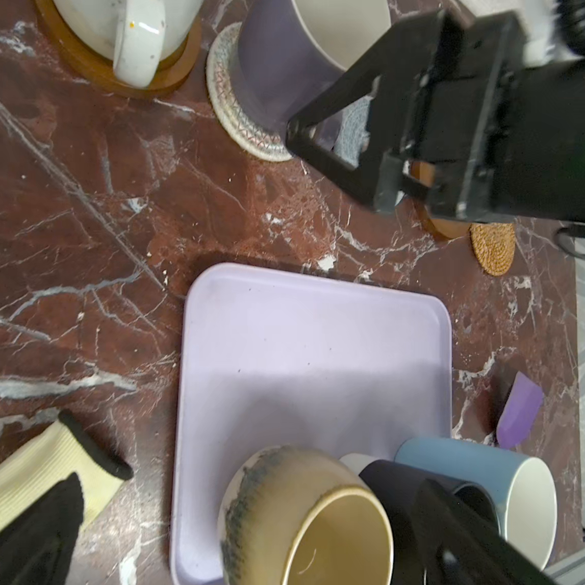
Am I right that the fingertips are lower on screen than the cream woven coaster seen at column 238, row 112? yes
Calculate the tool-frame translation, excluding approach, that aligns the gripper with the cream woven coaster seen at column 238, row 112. 3 millimetres to the left, 92 millimetres up
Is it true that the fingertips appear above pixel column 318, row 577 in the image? yes
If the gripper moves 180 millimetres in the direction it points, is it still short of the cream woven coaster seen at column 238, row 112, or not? yes
